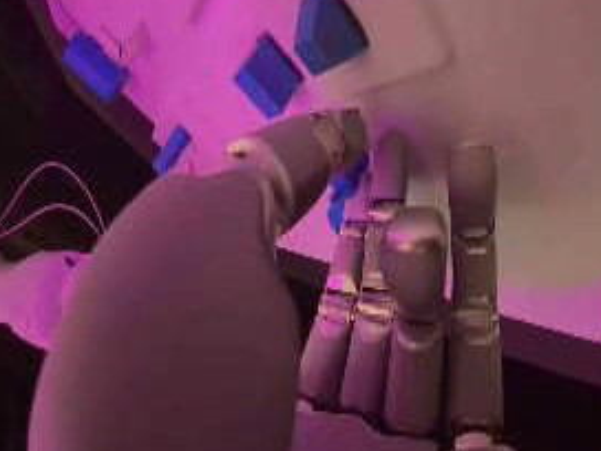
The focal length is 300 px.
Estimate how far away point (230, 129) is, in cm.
20.1
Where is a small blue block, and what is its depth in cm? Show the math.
Position in the image: (328, 29)
Edge pixels: (303, 0), (344, 61)
Size in the image = √((344 - 303)² + (61 - 0)²) = 73 px
Actual size ≈ 1.8 cm
Depth = focal length × actual size / size in the image = 300 × 1.8 / 73 = 7.4 cm
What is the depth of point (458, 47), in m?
0.069
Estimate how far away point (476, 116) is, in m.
0.082
